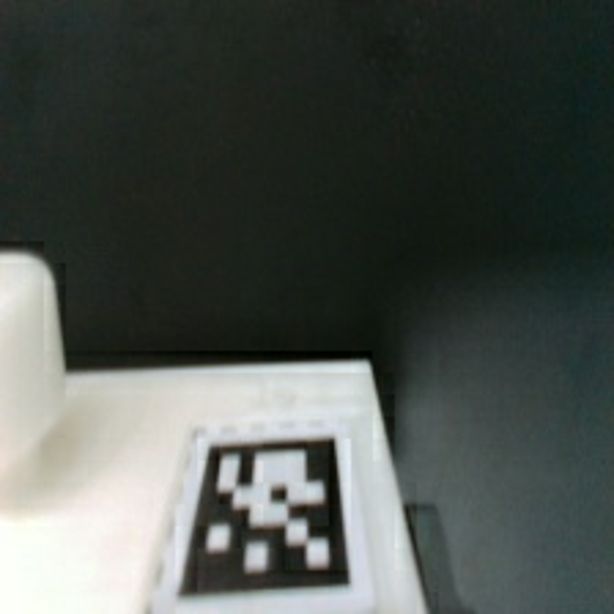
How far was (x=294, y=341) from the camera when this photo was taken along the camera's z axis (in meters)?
0.09

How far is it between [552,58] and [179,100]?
7.1 centimetres

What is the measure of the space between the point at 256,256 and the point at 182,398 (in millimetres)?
21

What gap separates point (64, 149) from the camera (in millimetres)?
83

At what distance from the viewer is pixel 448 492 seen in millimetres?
97

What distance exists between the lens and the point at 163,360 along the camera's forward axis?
0.09 m

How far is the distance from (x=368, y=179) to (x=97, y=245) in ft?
0.18

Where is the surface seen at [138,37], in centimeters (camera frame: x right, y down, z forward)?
(-3.2, -2.7, 8.0)

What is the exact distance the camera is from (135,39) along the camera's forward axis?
0.262ft

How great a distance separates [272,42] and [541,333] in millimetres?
64

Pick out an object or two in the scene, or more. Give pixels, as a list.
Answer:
- blurred tag [267,516]

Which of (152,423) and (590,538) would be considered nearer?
(152,423)

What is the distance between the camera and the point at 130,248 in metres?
0.09

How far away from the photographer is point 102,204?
0.08 meters

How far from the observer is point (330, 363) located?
0.296ft

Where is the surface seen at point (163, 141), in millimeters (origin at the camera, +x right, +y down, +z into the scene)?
(-28, -17, 83)
